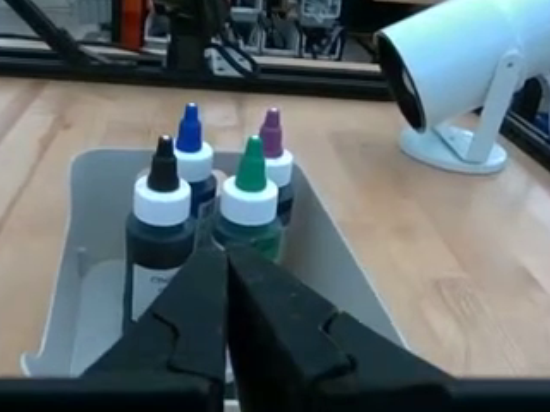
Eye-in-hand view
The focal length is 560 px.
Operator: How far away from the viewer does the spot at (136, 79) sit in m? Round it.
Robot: The depth is 0.68 metres.
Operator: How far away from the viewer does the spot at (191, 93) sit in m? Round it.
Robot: The depth is 0.68 metres.
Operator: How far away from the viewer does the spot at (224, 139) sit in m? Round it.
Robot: The depth is 0.57 metres.
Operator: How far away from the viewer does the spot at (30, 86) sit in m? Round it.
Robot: The depth is 0.63 metres.
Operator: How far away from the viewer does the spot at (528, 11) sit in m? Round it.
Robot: The depth is 0.51 metres.
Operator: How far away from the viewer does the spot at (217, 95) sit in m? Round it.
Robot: The depth is 0.68 metres.
